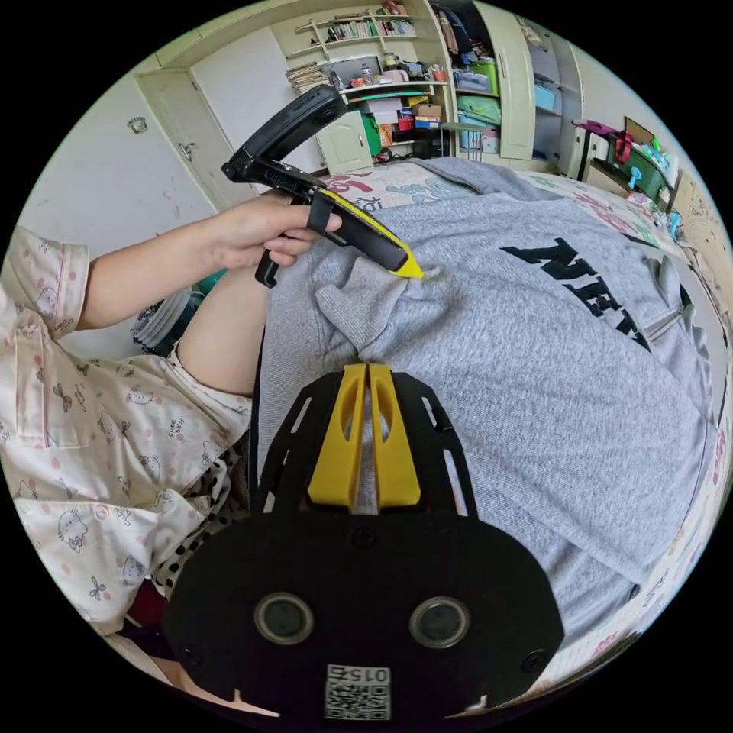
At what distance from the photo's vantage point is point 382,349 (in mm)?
165

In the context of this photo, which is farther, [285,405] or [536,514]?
[285,405]

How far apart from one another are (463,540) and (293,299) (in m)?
0.239

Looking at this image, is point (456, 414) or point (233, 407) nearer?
point (456, 414)

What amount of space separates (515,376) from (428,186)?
1.308ft

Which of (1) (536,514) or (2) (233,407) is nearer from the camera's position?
(1) (536,514)

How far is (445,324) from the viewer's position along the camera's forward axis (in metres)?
0.161

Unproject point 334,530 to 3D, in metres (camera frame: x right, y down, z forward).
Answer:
(-0.008, 0.040, 0.046)

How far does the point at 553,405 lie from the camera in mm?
120

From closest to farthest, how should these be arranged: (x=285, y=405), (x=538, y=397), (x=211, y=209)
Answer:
(x=538, y=397), (x=285, y=405), (x=211, y=209)

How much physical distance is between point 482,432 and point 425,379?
54mm

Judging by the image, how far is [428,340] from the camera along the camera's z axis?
159 millimetres

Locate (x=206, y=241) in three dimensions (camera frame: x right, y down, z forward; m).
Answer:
(-0.146, -0.120, 0.147)

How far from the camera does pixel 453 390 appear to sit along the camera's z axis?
14.3 cm

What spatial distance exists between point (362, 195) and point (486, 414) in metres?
0.415

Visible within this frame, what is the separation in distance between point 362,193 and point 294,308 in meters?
0.300

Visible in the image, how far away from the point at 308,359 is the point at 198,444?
22.0 centimetres

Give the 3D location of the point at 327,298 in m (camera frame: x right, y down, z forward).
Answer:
(-0.032, -0.065, 0.185)

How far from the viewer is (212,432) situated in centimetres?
26.7

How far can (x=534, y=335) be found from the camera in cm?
14.1

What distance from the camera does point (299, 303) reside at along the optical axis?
0.213m

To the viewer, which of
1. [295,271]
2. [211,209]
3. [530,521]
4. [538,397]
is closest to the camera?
[530,521]

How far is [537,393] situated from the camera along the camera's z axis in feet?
0.417
